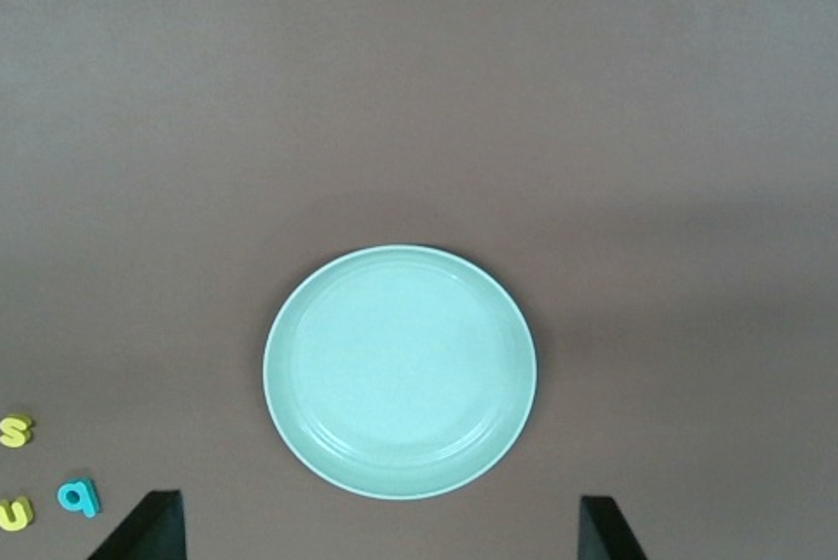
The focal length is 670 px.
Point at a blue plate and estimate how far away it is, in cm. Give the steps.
Pixel: (399, 371)
Endpoints: (264, 372), (535, 372)
Size in the image = 535 − 264 = 271 px
True size ≈ 20.0 cm
Depth = focal length × true size ÷ size in the image = 670 × 20.0 ÷ 271 = 49.4 cm
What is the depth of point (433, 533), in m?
0.548
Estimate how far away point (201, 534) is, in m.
0.544
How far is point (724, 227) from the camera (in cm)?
49.1
